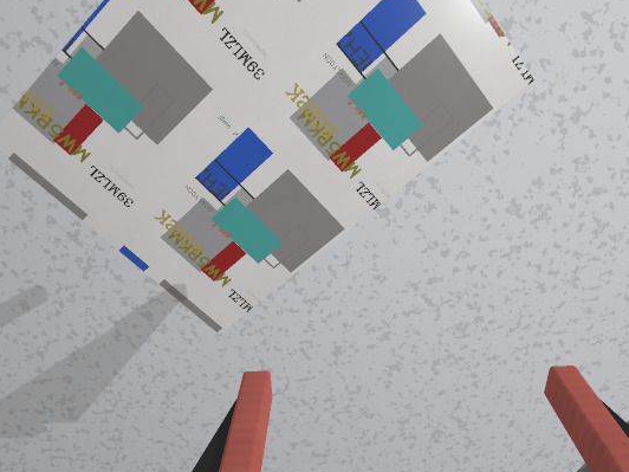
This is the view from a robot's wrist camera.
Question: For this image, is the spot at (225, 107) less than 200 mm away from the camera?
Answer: Nope

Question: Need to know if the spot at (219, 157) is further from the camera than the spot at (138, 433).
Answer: Nope

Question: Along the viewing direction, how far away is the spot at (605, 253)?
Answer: 339 mm

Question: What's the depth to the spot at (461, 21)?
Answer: 279 mm

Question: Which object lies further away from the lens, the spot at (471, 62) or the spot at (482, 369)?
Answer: The spot at (482, 369)

